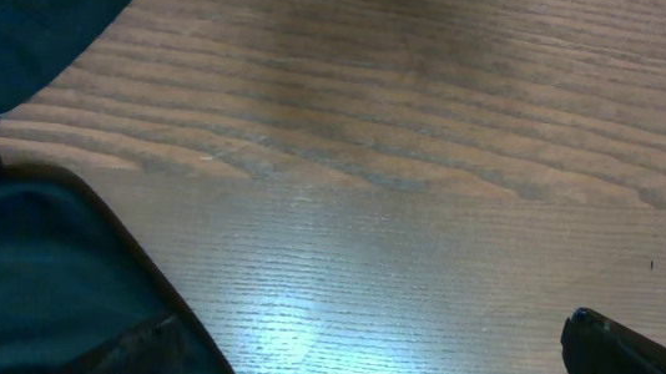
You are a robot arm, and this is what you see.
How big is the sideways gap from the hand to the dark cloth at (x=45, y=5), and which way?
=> Left 0.170 m
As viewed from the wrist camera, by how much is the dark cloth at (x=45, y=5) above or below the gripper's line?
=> Up 0.066 m
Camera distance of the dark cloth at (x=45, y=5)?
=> 0.208 m
